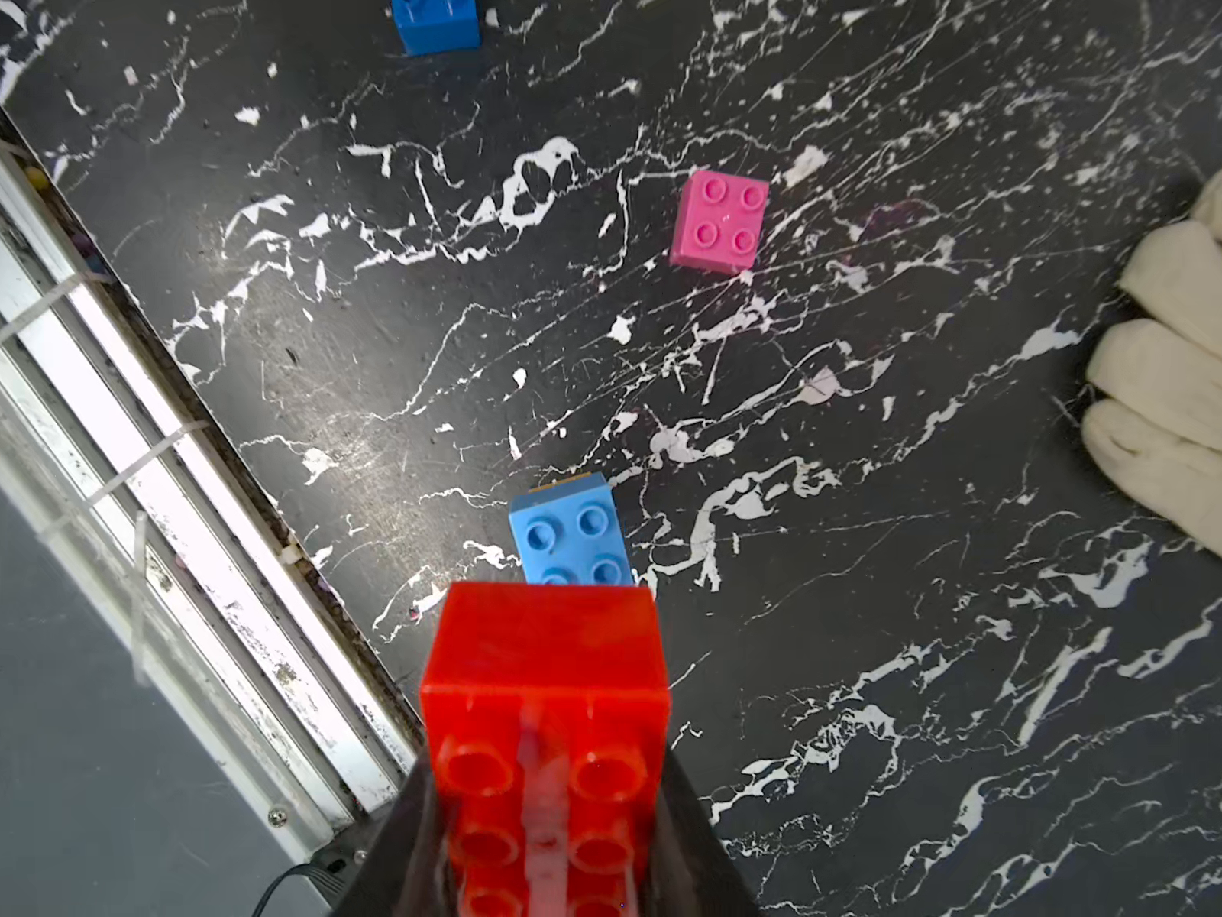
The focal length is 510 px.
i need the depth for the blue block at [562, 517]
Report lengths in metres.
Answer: I'd estimate 0.156 metres.
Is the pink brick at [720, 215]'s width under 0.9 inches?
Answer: No.
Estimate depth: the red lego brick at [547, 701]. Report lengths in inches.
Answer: Depth: 2.5 inches.
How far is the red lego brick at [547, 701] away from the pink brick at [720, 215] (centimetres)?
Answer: Best guess: 20.9 centimetres.
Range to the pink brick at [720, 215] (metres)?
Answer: It's roughly 0.215 metres from the lens.
